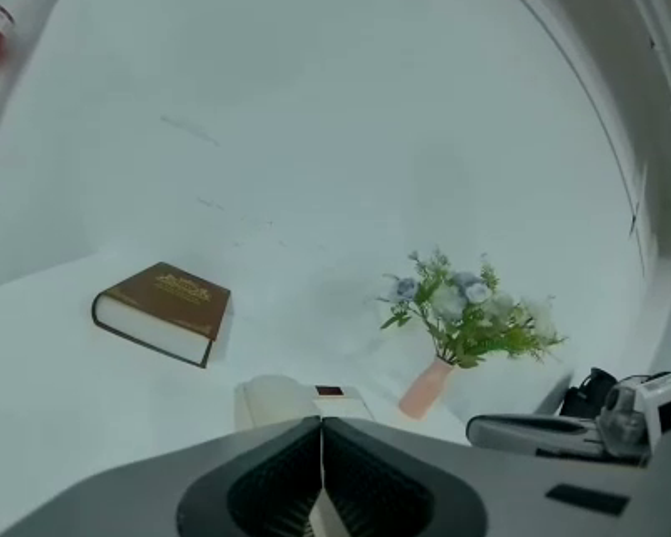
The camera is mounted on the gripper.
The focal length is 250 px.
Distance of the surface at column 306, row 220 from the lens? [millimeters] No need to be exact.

~508 millimeters

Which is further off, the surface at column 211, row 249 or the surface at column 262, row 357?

the surface at column 211, row 249

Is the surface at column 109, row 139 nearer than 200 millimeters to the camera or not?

nope

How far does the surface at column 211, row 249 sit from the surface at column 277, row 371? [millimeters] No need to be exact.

~268 millimeters

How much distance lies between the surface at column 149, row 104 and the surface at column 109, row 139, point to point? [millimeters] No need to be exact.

~104 millimeters

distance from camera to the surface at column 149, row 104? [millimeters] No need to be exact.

~372 millimeters

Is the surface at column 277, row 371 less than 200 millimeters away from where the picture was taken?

nope

